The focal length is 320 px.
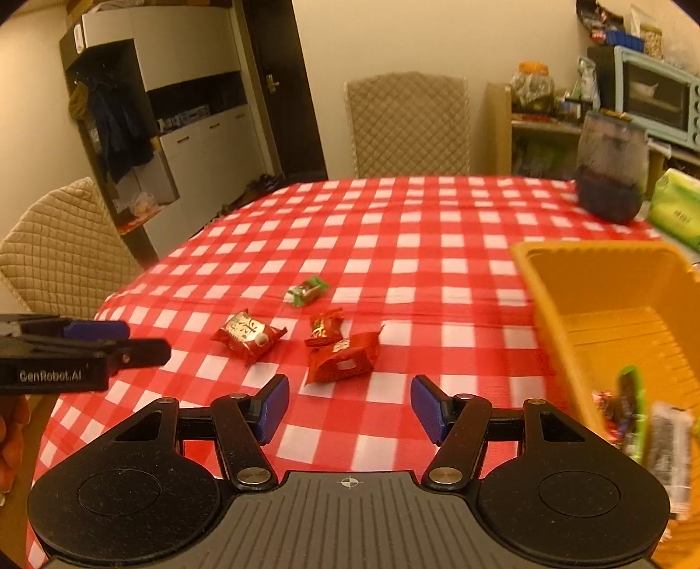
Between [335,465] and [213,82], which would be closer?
[335,465]

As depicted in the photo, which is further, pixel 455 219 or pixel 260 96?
pixel 260 96

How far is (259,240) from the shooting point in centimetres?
47.5

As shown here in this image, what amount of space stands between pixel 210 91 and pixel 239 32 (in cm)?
69.5

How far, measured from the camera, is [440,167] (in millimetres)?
1053

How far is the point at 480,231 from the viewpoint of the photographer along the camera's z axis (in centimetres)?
38.9

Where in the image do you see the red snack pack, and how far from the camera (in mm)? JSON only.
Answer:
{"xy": [344, 357], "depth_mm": 238}

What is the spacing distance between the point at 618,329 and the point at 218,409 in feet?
1.064

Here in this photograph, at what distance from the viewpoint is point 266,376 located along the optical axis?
0.271m

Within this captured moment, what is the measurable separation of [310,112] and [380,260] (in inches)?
112.53

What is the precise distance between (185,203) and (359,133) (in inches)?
63.63

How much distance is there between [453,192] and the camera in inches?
19.77

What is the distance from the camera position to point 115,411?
0.843 ft

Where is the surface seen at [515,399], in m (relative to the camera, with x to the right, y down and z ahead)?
(0.122, 0.071, 0.210)

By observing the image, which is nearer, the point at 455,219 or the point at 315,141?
the point at 455,219

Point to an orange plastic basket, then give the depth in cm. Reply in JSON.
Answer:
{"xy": [569, 263], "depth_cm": 23.5}

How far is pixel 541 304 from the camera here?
190 mm

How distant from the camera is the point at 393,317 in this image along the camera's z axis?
298 millimetres

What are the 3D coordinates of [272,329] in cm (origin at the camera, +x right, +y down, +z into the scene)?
(-6.8, 2.4, 28.9)
